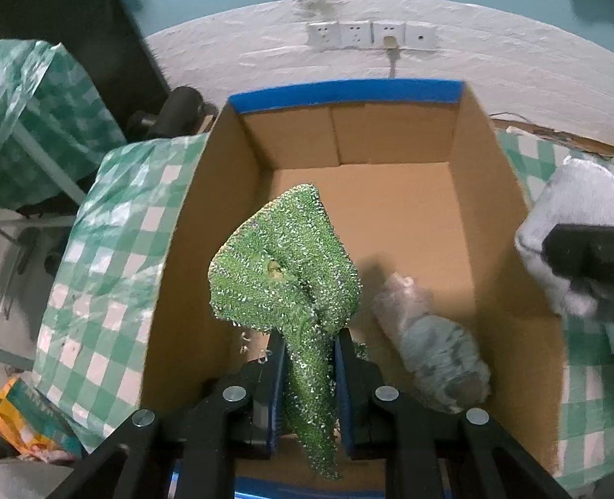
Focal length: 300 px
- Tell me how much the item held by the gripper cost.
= I can't tell its price from the photo.
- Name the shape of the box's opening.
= Roughly rectangular
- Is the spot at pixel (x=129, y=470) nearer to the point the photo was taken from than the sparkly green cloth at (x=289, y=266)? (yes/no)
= Yes.
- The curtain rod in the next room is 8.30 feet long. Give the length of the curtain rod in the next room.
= The curtain rod in the next room is 8.30 feet long.
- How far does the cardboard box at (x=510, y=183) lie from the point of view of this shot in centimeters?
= 16.3
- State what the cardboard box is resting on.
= The cardboard box is on a surface covered with a checked cloth.
